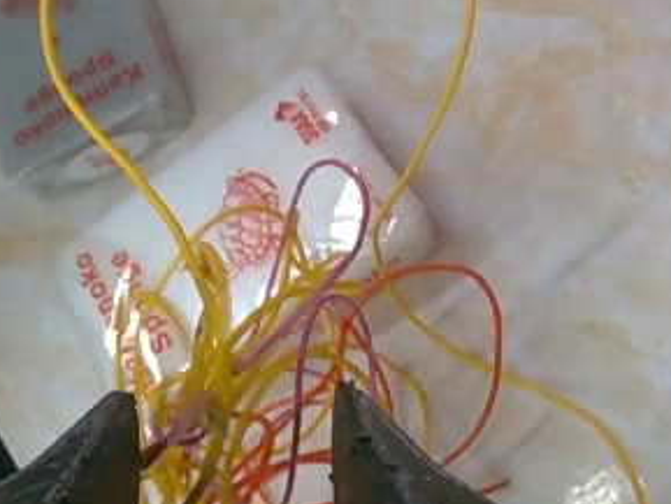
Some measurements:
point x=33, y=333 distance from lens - 0.327 metres
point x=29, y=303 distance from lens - 0.331 metres
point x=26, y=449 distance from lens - 0.314 metres
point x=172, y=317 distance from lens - 0.280 metres
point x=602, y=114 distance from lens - 0.288 metres
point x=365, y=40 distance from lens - 0.320 metres
